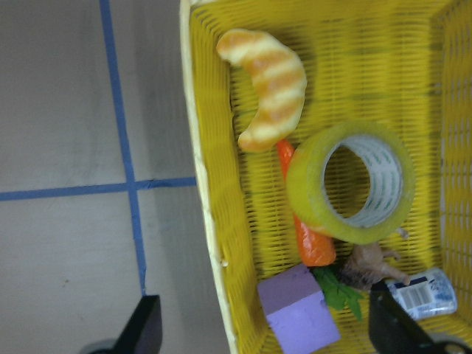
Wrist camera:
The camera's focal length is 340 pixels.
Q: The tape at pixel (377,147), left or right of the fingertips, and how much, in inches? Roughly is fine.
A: That's 5 in to the right.
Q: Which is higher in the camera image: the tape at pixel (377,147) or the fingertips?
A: The tape at pixel (377,147) is higher in the camera image.
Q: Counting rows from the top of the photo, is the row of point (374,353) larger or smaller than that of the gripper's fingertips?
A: The row number is larger for point (374,353).
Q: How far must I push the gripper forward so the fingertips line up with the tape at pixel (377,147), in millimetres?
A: Estimated 164 mm.
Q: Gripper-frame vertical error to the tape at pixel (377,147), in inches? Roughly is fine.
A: Go 3 in up.
